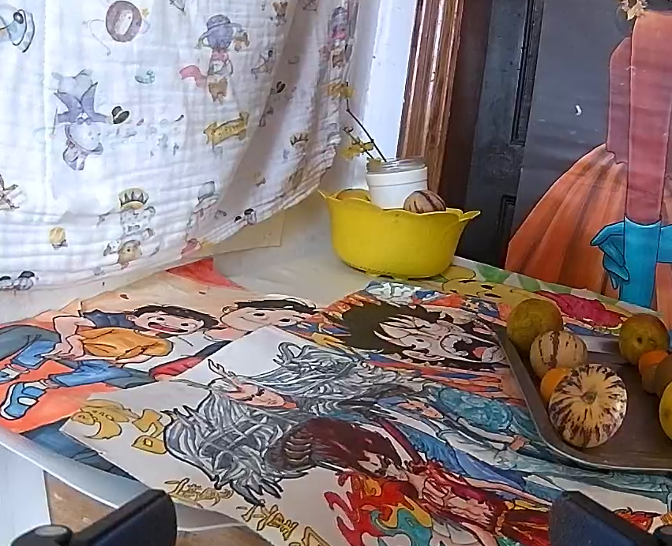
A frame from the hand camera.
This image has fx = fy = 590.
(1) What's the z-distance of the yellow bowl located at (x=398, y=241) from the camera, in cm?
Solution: 74.6
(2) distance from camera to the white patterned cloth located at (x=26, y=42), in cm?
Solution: 34.5
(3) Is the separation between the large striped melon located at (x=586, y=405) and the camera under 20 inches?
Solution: yes
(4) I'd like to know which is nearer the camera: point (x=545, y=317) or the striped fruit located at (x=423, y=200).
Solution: point (x=545, y=317)
